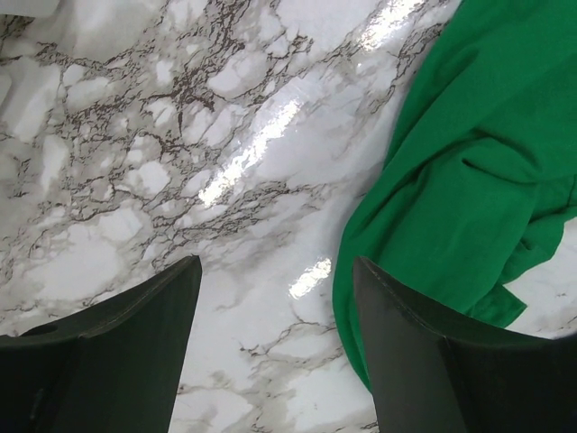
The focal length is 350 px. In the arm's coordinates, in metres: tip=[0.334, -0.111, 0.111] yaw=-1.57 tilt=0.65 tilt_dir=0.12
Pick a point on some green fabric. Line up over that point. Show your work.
Green fabric: at (470, 203)
Where the gripper would land: (294, 217)
Error right in the picture ≈ 0.096 m
Error up in the picture ≈ 0.019 m
Picture right, in the arm's axes = (cos(yaw), sin(yaw)) = (cos(-1.57), sin(-1.57)) = (0.001, -1.000)
Picture up, in the arm's axes = (-sin(yaw), cos(yaw)) = (1.000, 0.001)
Move = error right × picture right + error up × picture up = 0.096 × (0.001, -1.000) + 0.019 × (1.000, 0.001) = (0.019, -0.096) m
Goal = tip + move = (0.334, -0.111) + (0.019, -0.096) = (0.353, -0.207) m
Distance to move = √(0.019² + (-0.096)²) = 0.098 m
Lined up before the move (within 0.02 m)? 0.098 ≥ 0.02, so no
